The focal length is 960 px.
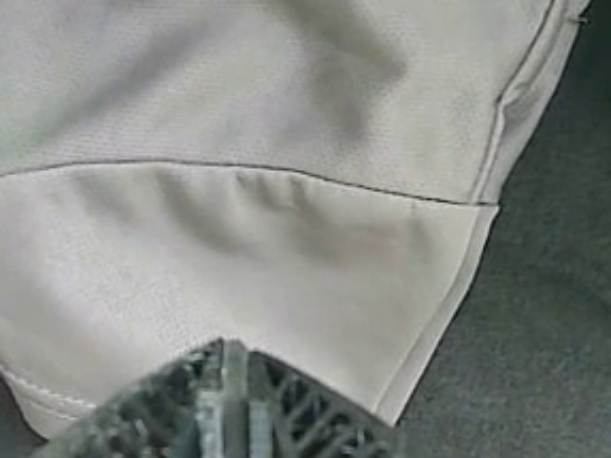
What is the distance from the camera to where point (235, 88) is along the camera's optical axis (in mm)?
240

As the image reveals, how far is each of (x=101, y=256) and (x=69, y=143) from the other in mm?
30

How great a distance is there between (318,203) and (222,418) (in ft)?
0.428

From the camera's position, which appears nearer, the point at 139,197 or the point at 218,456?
the point at 218,456

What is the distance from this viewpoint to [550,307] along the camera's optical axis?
0.839ft

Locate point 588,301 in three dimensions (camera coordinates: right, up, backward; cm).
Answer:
(7.4, -1.9, -25.6)

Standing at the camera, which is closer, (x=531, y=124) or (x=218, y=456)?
(x=218, y=456)

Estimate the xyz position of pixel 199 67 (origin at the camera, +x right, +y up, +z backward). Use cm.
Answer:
(-2.6, 4.0, -23.9)

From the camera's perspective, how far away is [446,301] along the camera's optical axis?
0.834 feet

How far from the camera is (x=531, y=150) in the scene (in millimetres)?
246

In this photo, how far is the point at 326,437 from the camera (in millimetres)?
110

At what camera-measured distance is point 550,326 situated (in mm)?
257

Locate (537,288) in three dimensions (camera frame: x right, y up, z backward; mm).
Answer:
(60, -16, -255)

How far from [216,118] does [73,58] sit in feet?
0.124

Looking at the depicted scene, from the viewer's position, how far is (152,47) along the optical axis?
0.237 m

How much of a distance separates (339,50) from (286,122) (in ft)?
0.073

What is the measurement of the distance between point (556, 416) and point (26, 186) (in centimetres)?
15.2

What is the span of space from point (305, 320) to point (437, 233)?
0.041m

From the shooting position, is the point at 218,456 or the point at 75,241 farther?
the point at 75,241

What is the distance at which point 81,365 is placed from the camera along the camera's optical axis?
246 mm

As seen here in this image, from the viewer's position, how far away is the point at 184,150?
243 mm
